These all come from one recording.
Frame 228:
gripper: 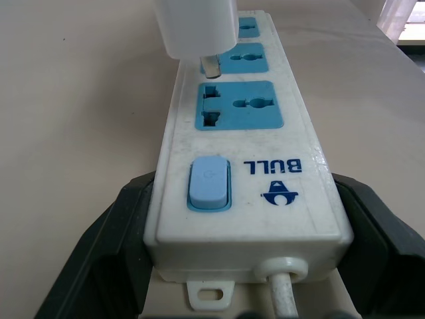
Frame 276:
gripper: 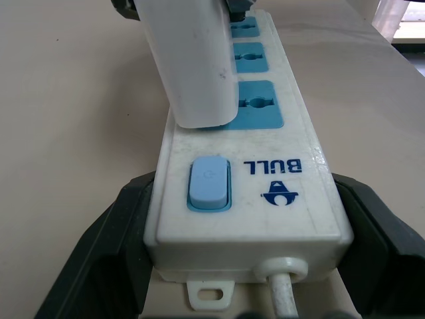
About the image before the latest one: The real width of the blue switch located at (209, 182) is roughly 0.012 meters.
